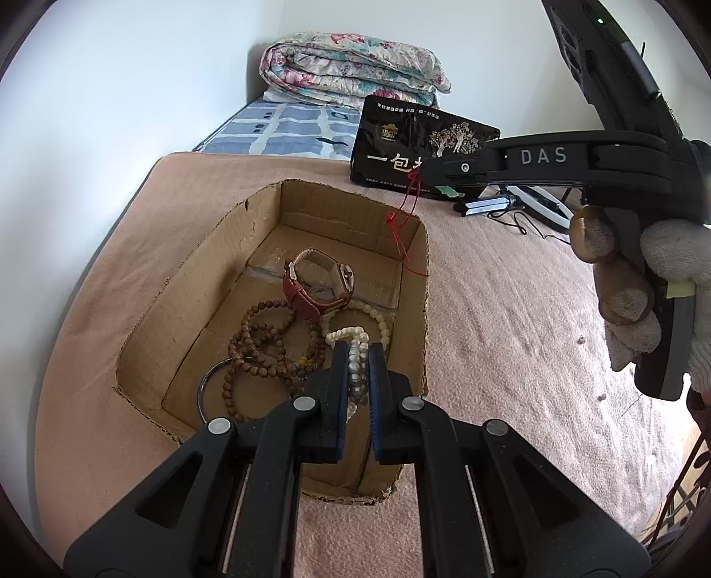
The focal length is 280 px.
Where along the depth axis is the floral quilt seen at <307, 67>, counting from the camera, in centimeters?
Maybe 75.7 cm.
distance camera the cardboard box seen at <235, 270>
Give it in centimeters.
About 24.2 cm.
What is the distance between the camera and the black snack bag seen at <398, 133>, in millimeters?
It's about 370 mm away.
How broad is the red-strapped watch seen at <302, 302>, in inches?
It measures about 2.4 in.
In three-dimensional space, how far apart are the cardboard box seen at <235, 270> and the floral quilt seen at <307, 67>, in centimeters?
I get 91.7 cm.
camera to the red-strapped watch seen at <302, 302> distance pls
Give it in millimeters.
210 mm.
